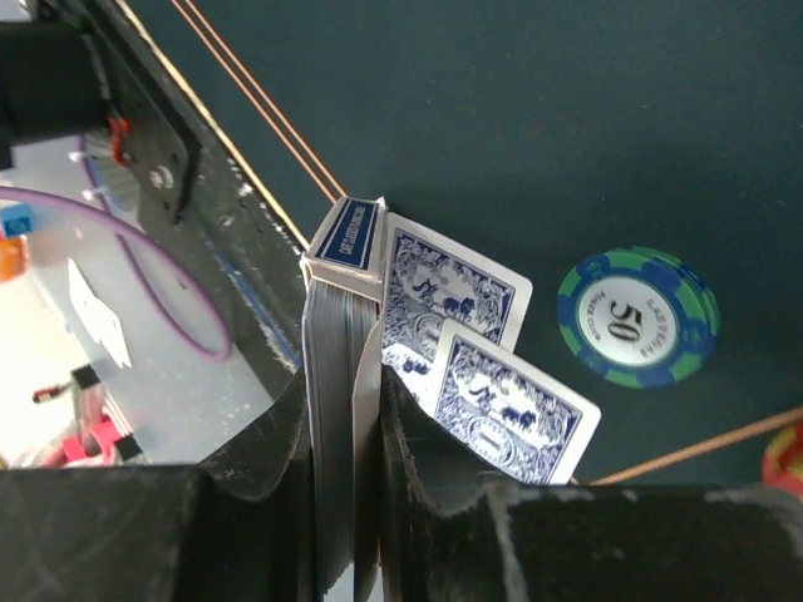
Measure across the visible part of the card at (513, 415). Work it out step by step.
Real size ≈ 6.3 cm
Edges: (434, 367), (581, 456)
Size in pixels = sqrt((581 - 434)^2 + (456 - 367)^2) = 172 px
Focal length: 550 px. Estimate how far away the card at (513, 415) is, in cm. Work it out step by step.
Distance from the camera = focal length * real size / size in pixels = 550 * 6.3 / 172 = 20.1 cm
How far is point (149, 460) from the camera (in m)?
0.666
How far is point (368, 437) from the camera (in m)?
0.109
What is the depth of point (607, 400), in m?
0.168
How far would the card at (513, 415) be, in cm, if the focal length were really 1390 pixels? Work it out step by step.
Distance from the camera = focal length * real size / size in pixels = 1390 * 6.3 / 172 = 50.9 cm
